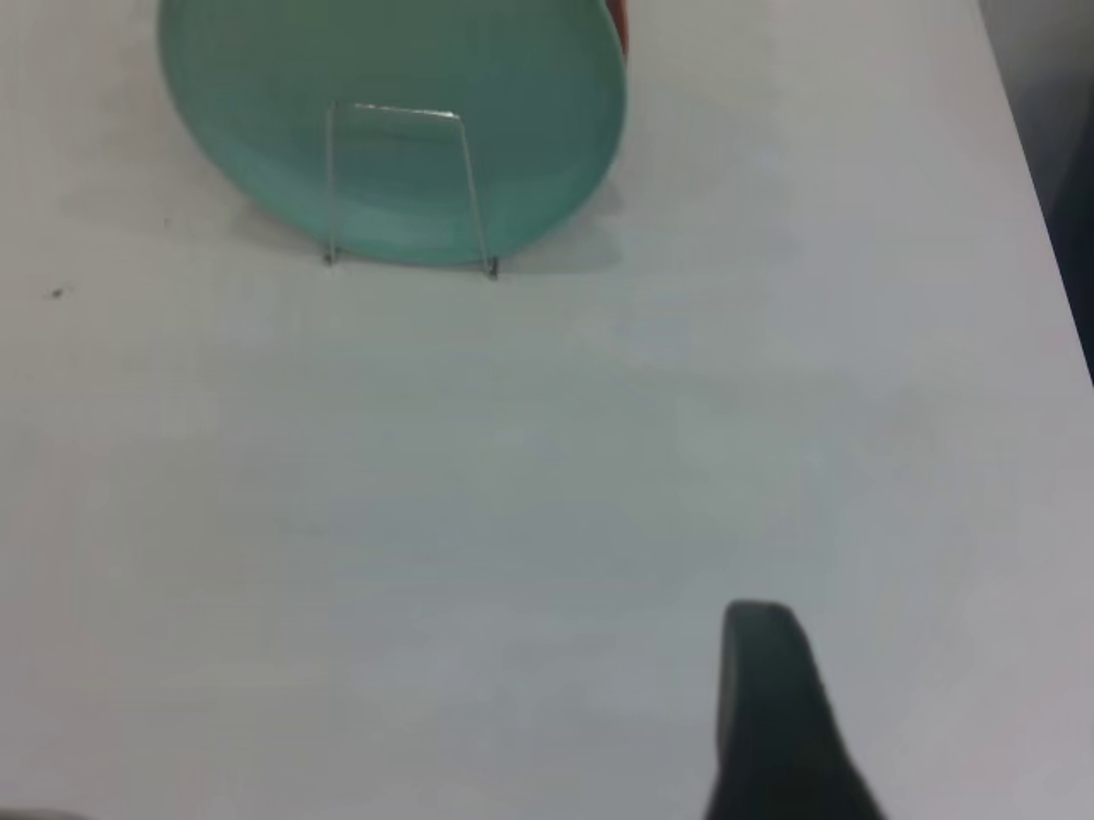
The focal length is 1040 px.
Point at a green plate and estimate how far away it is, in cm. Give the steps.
Pixel: (530, 69)
Opposite edges: (192, 132), (619, 132)
Size in the image = 619 - 192 = 427 px
Physical size ~ 21.0 cm
Depth = focal length * physical size / size in the image = 1040 * 21.0 / 427 = 51.1 cm
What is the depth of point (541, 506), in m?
0.471
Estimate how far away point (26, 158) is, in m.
0.561
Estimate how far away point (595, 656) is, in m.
0.436
